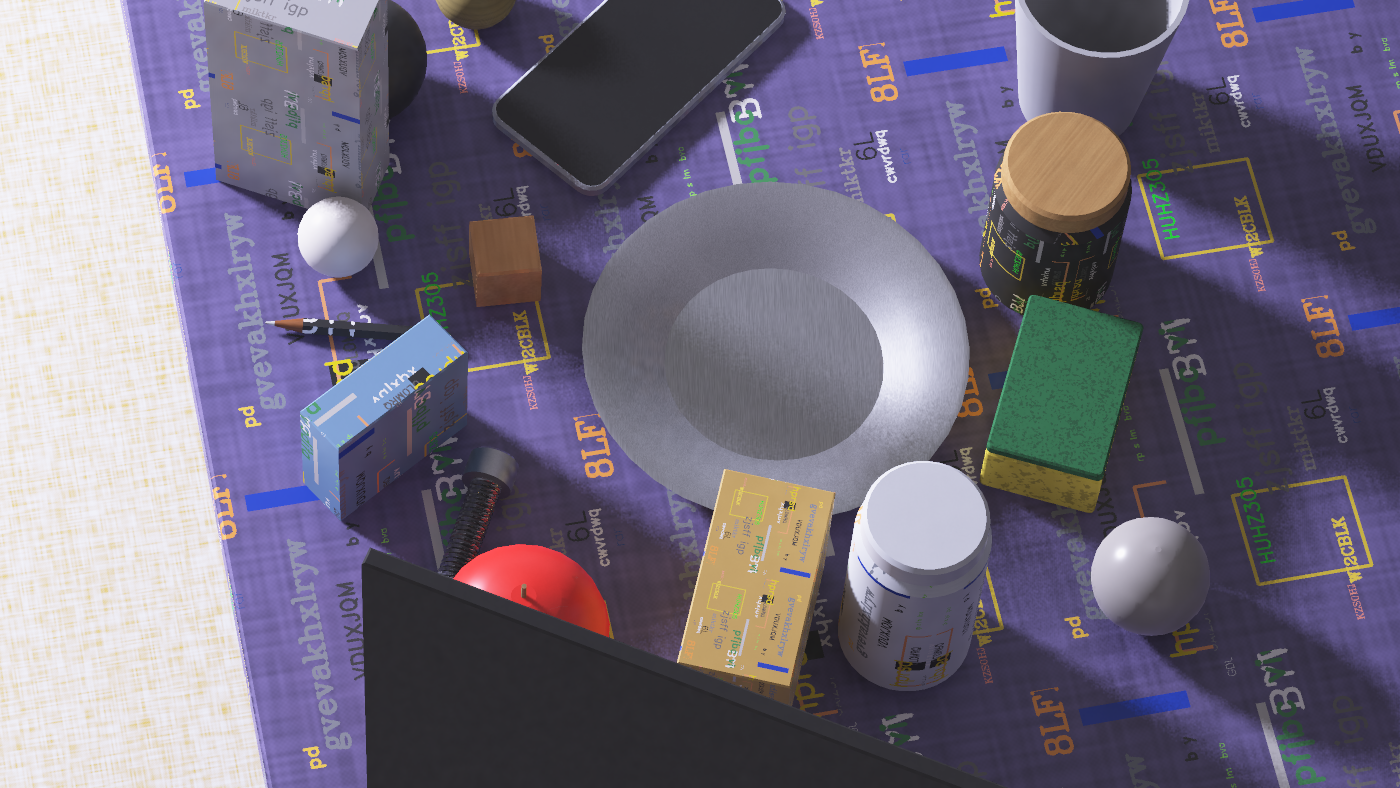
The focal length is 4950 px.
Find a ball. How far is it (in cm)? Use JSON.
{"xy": [338, 237], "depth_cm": 242.1}
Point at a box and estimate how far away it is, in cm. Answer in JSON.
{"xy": [758, 584], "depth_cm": 229.5}
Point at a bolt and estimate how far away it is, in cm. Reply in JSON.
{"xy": [478, 505], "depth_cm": 237.4}
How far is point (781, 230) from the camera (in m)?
2.465
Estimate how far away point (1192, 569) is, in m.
2.342
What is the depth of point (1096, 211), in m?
2.376
